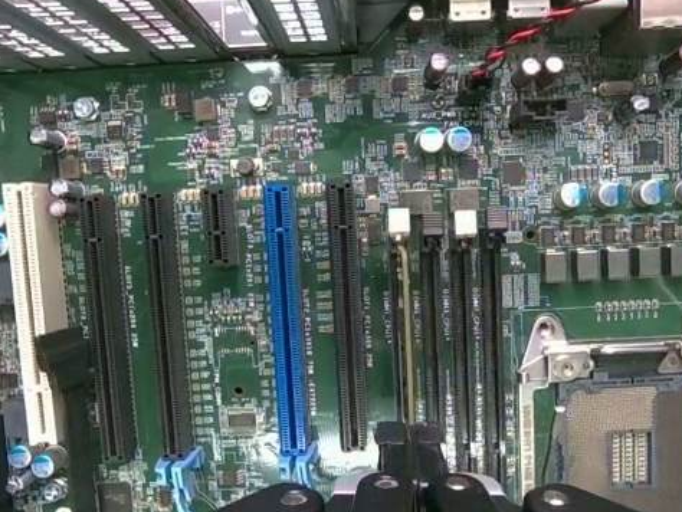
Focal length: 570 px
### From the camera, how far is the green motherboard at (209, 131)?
194 mm

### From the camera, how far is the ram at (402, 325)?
192 mm

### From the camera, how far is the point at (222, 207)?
189 mm

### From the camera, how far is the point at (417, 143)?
186 mm

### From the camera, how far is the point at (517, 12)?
170 mm

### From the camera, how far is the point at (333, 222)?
187 mm

